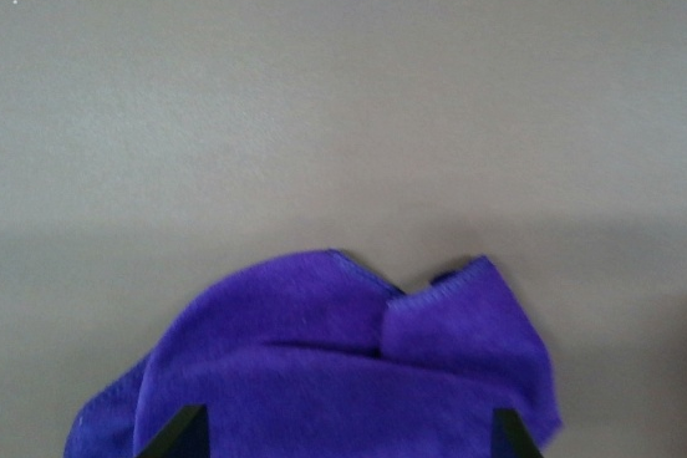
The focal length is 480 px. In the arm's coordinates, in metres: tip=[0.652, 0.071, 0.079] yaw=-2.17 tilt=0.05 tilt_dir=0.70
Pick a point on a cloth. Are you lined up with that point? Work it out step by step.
Cloth: pixel (351, 390)
Where the gripper would land: (367, 358)
Offset right in the picture ≈ -0.007 m
Offset up in the picture ≈ -0.012 m
Picture right, in the arm's axes = (cos(yaw), sin(yaw)) = (cos(-2.17), sin(-2.17)) = (-0.564, -0.826)
Picture up, in the arm's axes = (-sin(yaw), cos(yaw)) = (0.826, -0.564)
Move = offset right × picture right + offset up × picture up = -0.007 × (-0.564, -0.826) + (-0.012) × (0.826, -0.564) = (-0.006, 0.013) m
Goal = tip + move = (0.652, 0.071) + (-0.006, 0.013) = (0.646, 0.084) m
Length of the move = √((-0.006)² + 0.013²) = 0.014 m
Lined up (within 0.02 m)? 0.014 < 0.02, so yes
